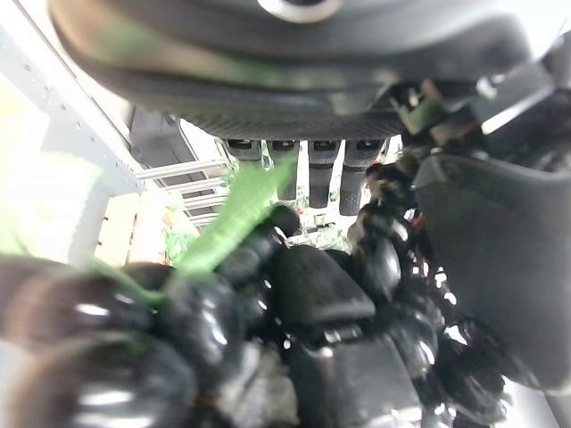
[request] Pixel column 73, row 135 is how far from the camera?
[reply] 23.0 in
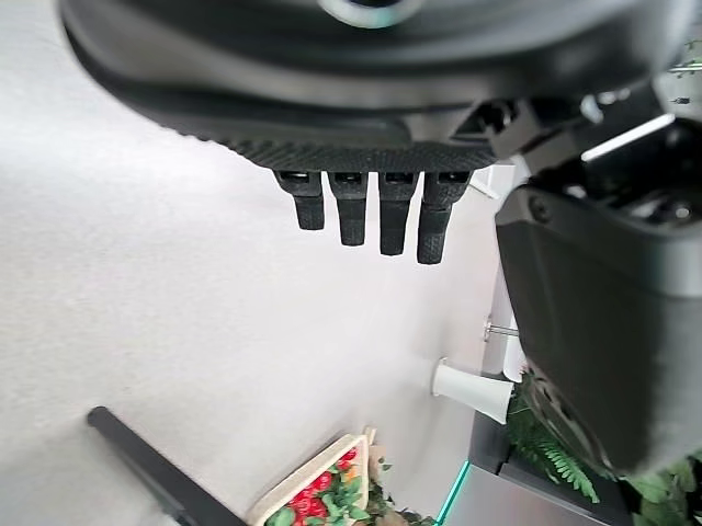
[request] Pixel column 323, row 316 is how far from the camera?
[reply] 39.3 in
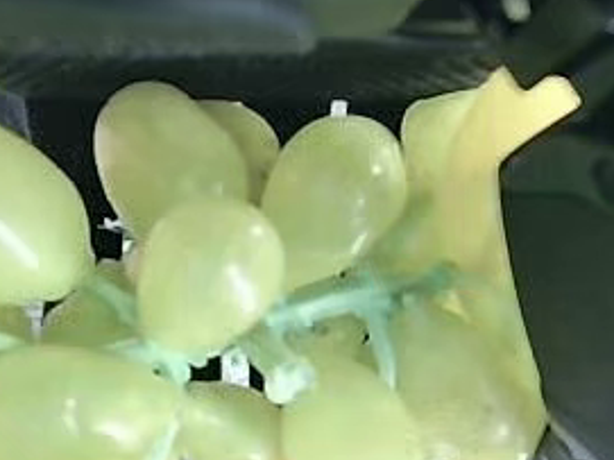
[request] Pixel column 345, row 180 is how far from the camera?
[reply] 3.5 in
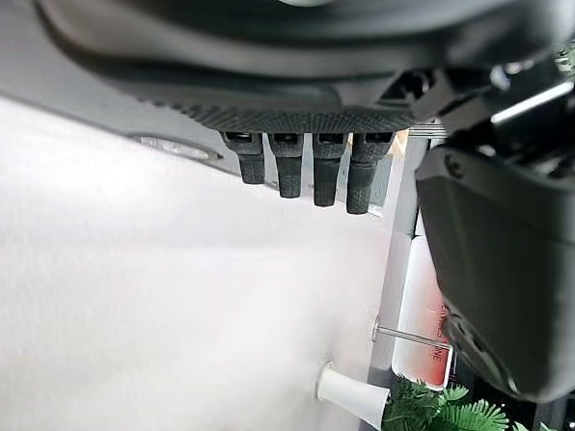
[request] Pixel column 563, row 345 is how far from the camera?
[reply] 2.4 in
